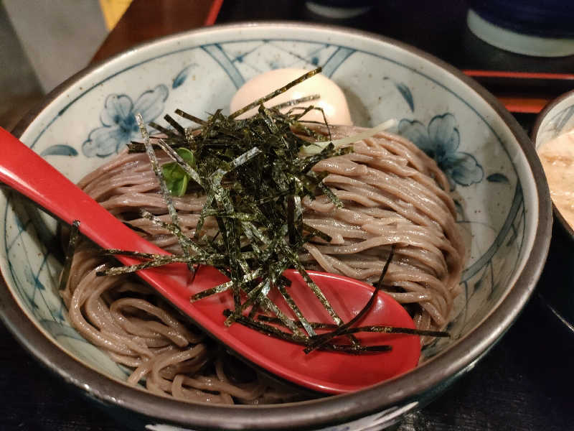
Measure the straight-line distance from the green leaf garnish at (178, 173) to the nori strip at (357, 316).
(A) 57 millimetres
(B) 88 millimetres
(C) 137 millimetres
(D) 212 millimetres
(B) 88 millimetres
Is the green leaf garnish at (178, 173) more than 30 millimetres wide, edge to edge?
(A) Yes
(B) No
(B) No
